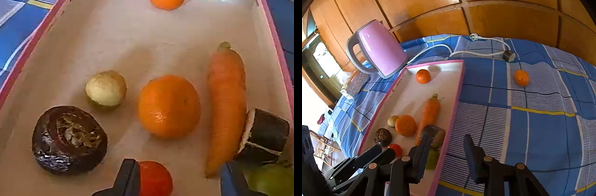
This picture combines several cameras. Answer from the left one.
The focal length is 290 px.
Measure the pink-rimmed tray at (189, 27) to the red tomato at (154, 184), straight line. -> 0.167 m or so.
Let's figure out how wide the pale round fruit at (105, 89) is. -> It measures about 0.026 m.
